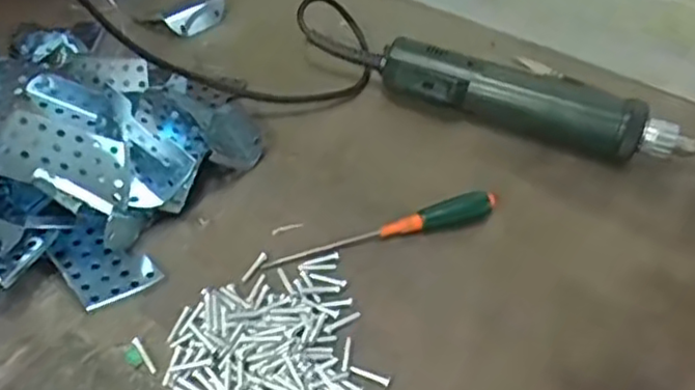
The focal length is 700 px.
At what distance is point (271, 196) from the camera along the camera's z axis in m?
0.448

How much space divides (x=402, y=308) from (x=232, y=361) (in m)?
0.098

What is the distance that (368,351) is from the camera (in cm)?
37.3

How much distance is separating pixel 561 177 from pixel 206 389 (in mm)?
272

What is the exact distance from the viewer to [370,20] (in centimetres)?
63.9

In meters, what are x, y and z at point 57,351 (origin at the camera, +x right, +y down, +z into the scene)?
(-0.149, 0.080, 0.357)

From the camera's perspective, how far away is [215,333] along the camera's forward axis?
366mm

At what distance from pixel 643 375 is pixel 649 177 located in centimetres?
16.5

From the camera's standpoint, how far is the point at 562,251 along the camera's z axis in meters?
0.421

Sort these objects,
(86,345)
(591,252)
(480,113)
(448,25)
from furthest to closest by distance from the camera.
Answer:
(448,25)
(480,113)
(591,252)
(86,345)

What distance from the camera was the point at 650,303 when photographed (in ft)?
1.321

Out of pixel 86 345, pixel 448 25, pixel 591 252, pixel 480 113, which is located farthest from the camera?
pixel 448 25

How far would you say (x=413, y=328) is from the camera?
381mm

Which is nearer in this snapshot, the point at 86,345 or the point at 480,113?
the point at 86,345

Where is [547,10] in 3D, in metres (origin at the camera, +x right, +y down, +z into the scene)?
(0.182, -0.168, 0.634)

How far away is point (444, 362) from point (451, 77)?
0.697 ft

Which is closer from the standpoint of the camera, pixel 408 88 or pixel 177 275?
pixel 177 275

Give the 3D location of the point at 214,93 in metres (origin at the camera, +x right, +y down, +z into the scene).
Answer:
(-0.096, -0.073, 0.500)

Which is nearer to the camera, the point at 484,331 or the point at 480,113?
the point at 484,331

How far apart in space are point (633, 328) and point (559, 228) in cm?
7.6

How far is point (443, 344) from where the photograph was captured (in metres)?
0.377

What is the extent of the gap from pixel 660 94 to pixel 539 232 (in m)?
0.203

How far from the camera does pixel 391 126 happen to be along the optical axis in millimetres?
501
